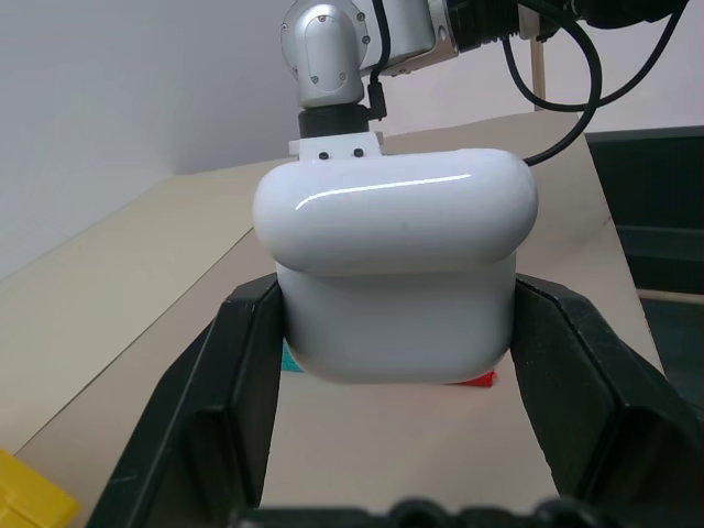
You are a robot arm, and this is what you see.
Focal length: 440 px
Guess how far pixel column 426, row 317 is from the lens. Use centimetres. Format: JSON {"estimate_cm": 8.6}
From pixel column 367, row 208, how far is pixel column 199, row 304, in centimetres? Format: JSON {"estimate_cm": 35.3}
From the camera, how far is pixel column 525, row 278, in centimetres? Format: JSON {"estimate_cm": 9.0}
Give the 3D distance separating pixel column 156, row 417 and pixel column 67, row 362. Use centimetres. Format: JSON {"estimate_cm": 37.5}
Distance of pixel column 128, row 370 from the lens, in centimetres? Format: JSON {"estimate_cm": 33.1}
